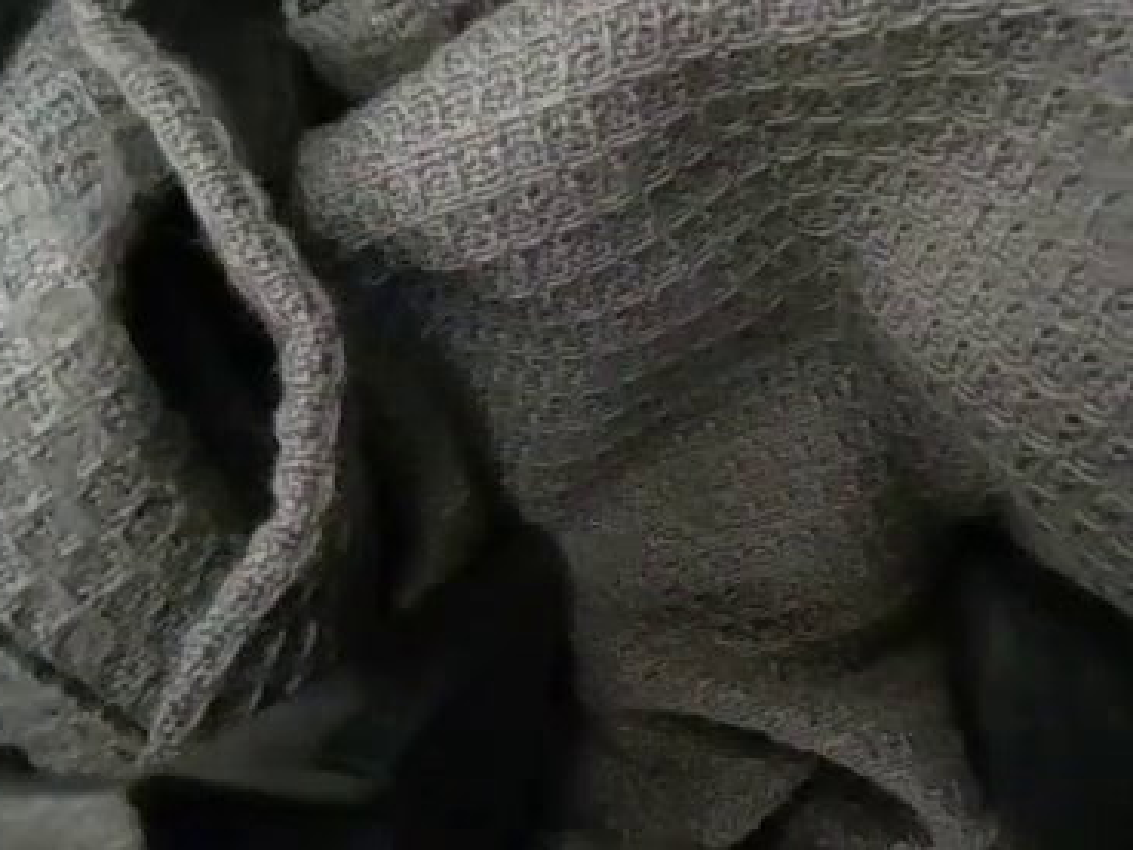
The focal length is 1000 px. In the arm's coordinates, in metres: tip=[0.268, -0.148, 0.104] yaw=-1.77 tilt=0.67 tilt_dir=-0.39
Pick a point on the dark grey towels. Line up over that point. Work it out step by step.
Dark grey towels: pixel (827, 308)
Going straight down, the gripper lands at: (741, 582)
Offset right in the picture ≈ -0.001 m
Offset up in the picture ≈ 0.017 m
Picture right, in the arm's axes = (cos(yaw), sin(yaw)) = (cos(-1.77), sin(-1.77)) = (-0.198, -0.980)
Picture up, in the arm's axes = (-sin(yaw), cos(yaw)) = (0.980, -0.198)
Move = offset right × picture right + offset up × picture up = -0.001 × (-0.198, -0.980) + 0.017 × (0.980, -0.198) = (0.017, -0.002) m
New position = tip + move = (0.268, -0.148) + (0.017, -0.002) = (0.285, -0.150) m
Length of the move = √(0.017² + (-0.002)²) = 0.017 m
Already lined up (within 0.02 m)? 0.017 < 0.02, so yes
